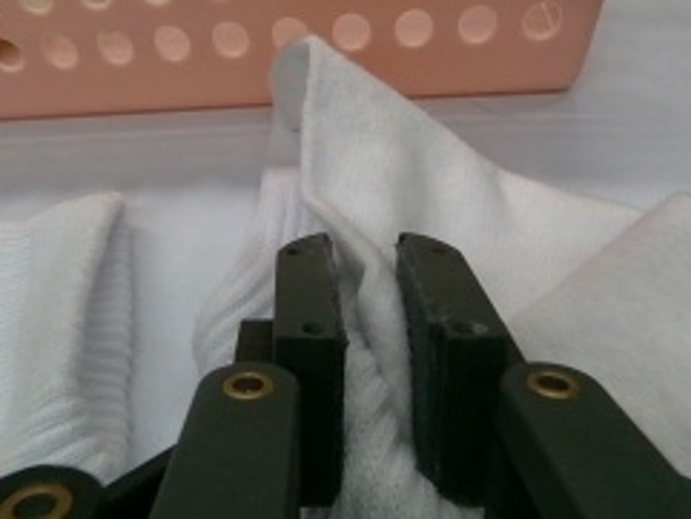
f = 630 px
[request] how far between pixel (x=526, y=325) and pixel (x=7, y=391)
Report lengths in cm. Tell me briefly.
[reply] The 3D distance between pixel (x=526, y=325) and pixel (x=7, y=391) comes to 8.0cm.
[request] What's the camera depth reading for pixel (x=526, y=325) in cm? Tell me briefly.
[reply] The depth of pixel (x=526, y=325) is 9.8cm.
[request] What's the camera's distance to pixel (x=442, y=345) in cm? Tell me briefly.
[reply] The camera is separated from pixel (x=442, y=345) by 7.4cm.
